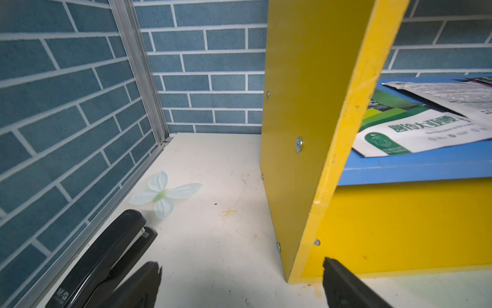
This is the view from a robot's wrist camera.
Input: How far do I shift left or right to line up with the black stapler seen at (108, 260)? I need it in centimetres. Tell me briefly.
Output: From here, 13.5 centimetres to the left.
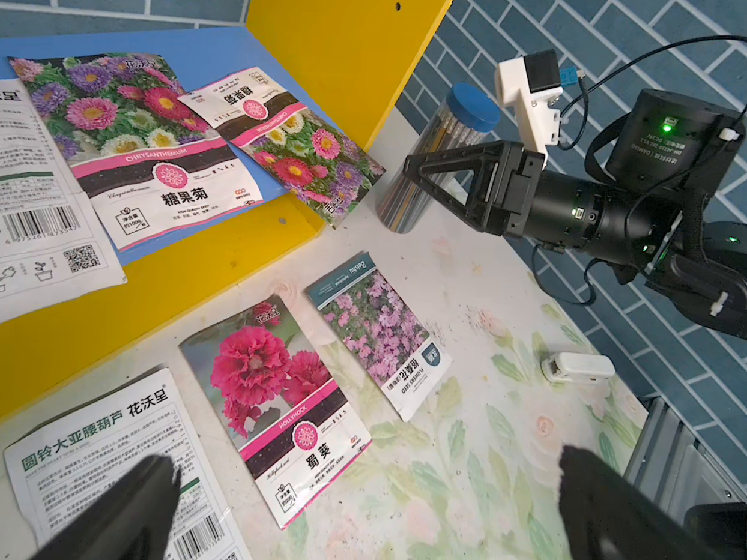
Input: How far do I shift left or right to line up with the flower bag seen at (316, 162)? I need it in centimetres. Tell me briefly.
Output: From here, 4.4 centimetres to the left.
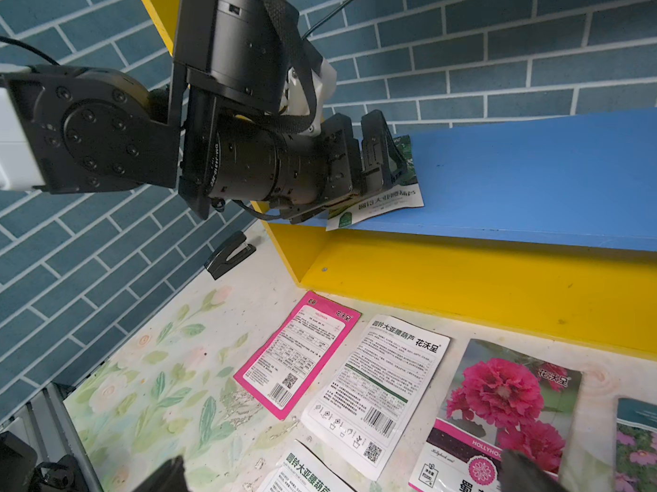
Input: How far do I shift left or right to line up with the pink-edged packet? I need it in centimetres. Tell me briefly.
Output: From here, 7.4 centimetres to the left.
